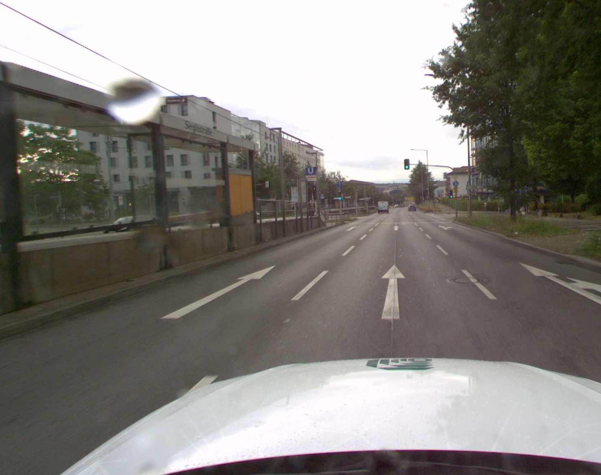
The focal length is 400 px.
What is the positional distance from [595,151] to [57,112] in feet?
77.7

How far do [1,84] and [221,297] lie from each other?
422 cm

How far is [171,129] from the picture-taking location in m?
10.8

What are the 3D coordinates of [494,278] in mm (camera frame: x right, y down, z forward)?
(3899, 848, 7499)

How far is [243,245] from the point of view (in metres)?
14.7

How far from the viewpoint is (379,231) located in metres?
22.7

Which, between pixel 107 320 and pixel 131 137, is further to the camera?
pixel 131 137

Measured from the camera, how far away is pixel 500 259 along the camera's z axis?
9.87m

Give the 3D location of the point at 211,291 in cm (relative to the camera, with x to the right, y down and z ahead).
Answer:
(-148, 94, 793)

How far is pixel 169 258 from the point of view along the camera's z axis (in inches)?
409

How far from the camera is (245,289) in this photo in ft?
26.0

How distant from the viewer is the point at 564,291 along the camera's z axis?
603 centimetres

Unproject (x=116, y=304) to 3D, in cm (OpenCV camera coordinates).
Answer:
(-277, 102, 735)

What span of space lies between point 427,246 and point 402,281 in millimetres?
6836

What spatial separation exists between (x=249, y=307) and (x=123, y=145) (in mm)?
78088

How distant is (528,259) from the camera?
9.52 metres

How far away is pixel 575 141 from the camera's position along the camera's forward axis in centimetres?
2047

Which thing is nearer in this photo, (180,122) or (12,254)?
(12,254)

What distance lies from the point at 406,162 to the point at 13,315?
36.1 m

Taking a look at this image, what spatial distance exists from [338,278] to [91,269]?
437cm

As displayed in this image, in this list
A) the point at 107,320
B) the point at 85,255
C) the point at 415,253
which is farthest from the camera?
the point at 415,253

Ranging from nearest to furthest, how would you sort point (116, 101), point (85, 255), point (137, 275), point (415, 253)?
point (85, 255) < point (116, 101) < point (137, 275) < point (415, 253)

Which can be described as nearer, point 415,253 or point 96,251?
point 96,251
